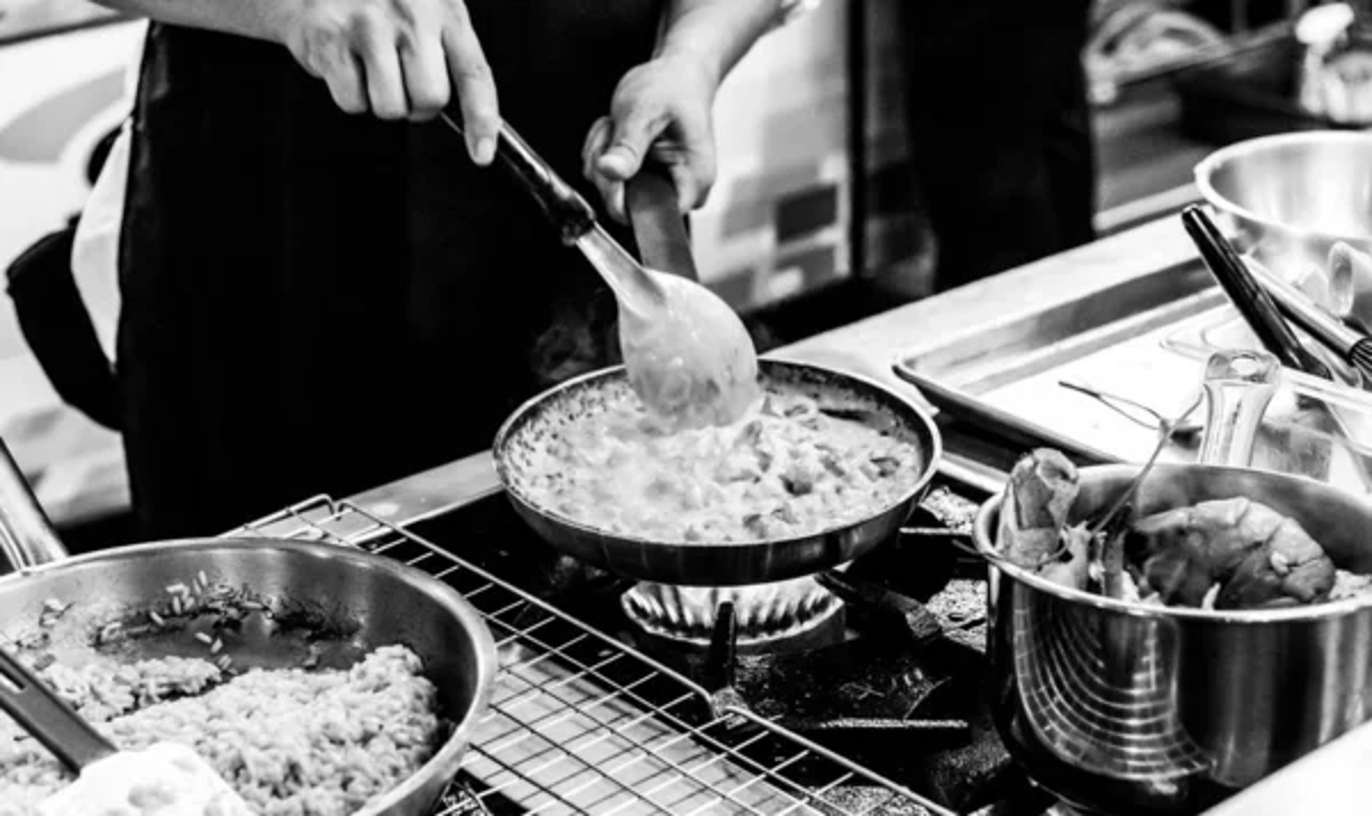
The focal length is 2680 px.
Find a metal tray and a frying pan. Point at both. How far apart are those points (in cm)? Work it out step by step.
Metal tray: pixel (1080, 353), depth ≈ 182.1 cm
Frying pan: pixel (712, 556), depth ≈ 142.6 cm
Gap in the image plane ≈ 27.9 cm
Depth gap = 182.1 - 142.6 = 39.5 cm
Total distance = √(gap in the image plane² + depth gap²) = √(27.9² + 39.5²) = 48.4 cm
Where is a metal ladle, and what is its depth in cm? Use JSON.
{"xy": [652, 309], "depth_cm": 167.8}
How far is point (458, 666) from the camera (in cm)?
135.6
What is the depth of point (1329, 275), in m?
1.670
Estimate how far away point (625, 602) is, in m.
1.535
